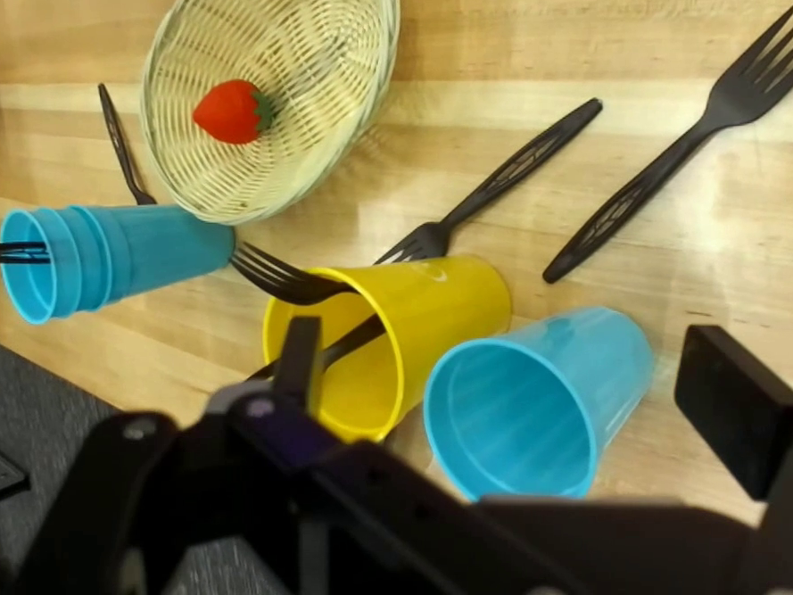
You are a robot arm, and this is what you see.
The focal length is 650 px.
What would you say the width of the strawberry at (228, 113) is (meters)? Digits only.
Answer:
0.045
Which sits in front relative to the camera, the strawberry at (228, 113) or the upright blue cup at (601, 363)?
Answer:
upright blue cup
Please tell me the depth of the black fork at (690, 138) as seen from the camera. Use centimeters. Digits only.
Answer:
30.8
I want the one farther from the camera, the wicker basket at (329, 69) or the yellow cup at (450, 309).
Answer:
wicker basket
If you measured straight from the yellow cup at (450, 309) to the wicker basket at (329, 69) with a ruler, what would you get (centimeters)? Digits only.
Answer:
20.0
